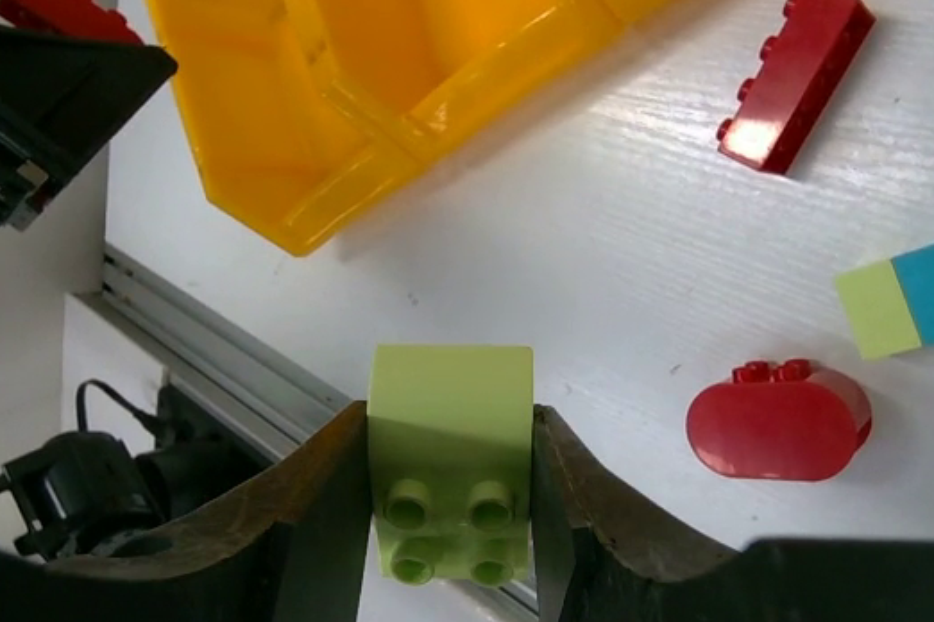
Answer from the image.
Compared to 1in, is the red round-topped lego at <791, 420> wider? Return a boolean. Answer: True
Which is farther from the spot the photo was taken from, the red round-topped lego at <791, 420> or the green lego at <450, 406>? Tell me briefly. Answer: Probably the red round-topped lego.
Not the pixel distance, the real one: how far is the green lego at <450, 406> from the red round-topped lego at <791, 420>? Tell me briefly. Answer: Straight line: 7.0in.
